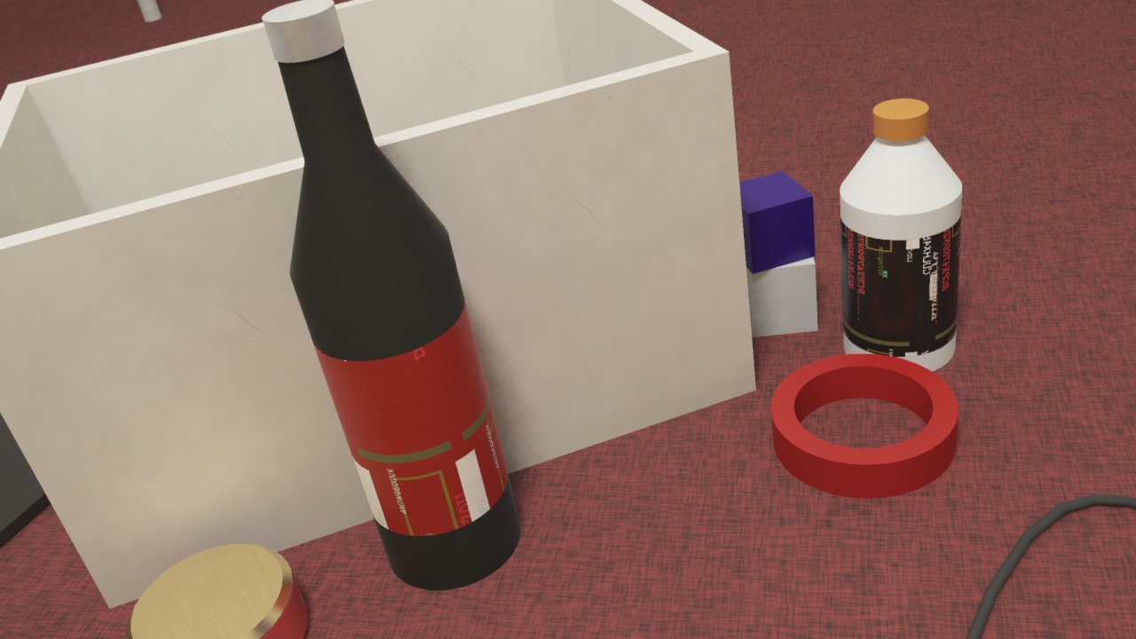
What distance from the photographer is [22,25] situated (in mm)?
1916

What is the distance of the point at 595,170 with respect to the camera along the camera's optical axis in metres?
0.559

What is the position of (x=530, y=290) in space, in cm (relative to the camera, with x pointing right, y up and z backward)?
(-2.1, 1.6, -58.1)

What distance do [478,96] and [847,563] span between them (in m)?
0.462

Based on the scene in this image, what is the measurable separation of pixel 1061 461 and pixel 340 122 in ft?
1.363

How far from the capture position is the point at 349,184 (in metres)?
0.459

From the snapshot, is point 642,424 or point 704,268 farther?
point 642,424

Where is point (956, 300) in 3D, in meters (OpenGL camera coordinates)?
(0.236, 0.012, -0.644)

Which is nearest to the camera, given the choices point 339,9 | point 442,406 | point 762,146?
point 442,406

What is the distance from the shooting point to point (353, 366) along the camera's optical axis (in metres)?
0.488

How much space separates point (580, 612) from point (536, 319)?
161 millimetres

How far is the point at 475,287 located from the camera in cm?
56.9

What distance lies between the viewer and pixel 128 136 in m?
0.753

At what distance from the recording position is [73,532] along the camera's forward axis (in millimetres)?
563

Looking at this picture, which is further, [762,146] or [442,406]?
[762,146]

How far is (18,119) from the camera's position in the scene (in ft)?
2.192

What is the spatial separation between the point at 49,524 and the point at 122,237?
10.40 inches
